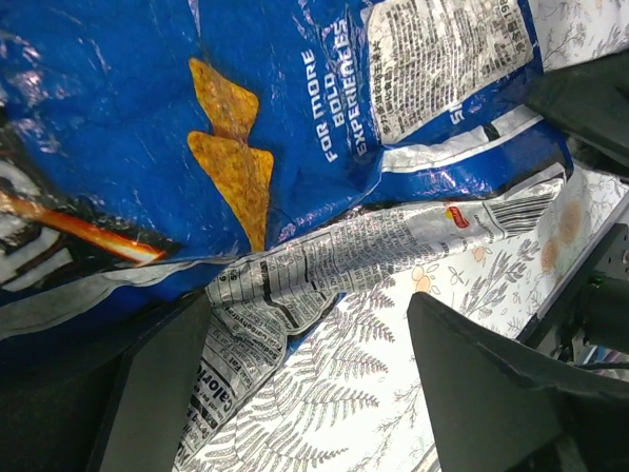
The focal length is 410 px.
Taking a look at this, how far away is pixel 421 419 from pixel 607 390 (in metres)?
0.21

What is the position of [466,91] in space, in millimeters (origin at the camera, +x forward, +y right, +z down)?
(167, 62, -59)

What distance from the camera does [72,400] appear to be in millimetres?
66

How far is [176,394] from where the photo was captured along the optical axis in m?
0.11

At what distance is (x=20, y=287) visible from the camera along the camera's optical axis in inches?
3.76

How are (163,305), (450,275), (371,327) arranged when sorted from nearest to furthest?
(163,305)
(371,327)
(450,275)

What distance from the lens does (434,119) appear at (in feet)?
0.55

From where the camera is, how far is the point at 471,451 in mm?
89

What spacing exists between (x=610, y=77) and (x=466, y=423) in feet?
0.54

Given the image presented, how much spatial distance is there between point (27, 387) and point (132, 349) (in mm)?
26

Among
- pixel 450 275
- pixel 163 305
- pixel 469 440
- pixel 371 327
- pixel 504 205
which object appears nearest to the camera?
pixel 469 440

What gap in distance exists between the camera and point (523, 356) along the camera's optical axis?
86 millimetres

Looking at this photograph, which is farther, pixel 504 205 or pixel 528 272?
pixel 528 272

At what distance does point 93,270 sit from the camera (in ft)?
0.33

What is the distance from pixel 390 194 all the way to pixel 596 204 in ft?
1.03

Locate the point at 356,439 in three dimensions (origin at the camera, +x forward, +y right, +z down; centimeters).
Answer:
(21.9, 2.3, 11.1)

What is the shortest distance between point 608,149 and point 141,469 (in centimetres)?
21.0

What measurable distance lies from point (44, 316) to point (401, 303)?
174 millimetres

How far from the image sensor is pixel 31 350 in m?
0.10

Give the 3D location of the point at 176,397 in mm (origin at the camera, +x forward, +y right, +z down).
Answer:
(114, -39, 46)

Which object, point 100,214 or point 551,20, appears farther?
point 551,20

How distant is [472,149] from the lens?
0.17 metres

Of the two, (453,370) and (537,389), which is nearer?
(537,389)
